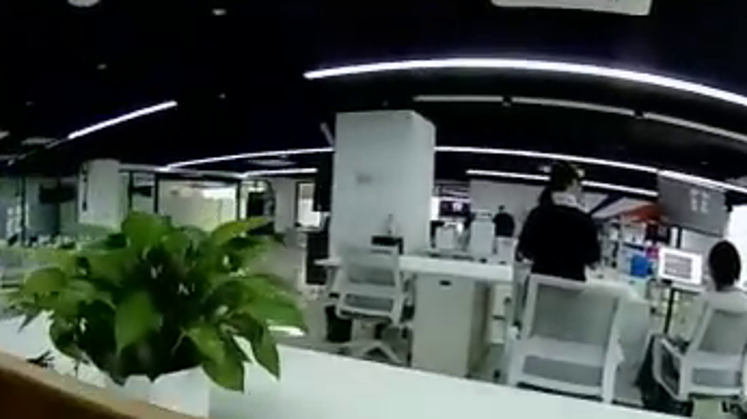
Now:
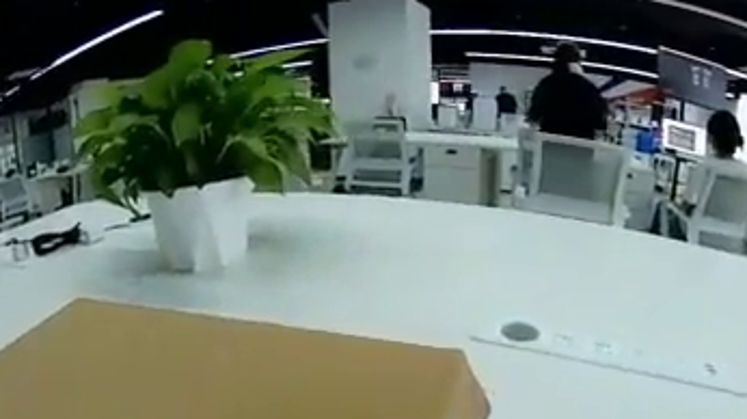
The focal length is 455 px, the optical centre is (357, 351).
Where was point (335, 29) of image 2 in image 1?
[341, 140]
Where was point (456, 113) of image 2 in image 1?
[454, 234]
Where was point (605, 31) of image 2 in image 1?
[604, 150]
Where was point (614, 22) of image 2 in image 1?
[613, 141]
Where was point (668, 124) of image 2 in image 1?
[664, 252]
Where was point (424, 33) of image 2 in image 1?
[428, 149]
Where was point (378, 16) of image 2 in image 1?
[384, 130]
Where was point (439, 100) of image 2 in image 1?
[438, 218]
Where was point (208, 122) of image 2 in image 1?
[161, 311]
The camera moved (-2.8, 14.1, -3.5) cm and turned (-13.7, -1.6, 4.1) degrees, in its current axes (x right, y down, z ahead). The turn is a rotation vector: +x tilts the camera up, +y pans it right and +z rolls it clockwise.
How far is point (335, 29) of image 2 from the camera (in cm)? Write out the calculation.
Match in image 1: (341, 140)
Lens distortion: too large to triangulate
Depth: about 463.2 cm
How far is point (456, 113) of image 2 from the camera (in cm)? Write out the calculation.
Match in image 1: (454, 234)
Lens distortion: too large to triangulate
Depth: about 506.8 cm
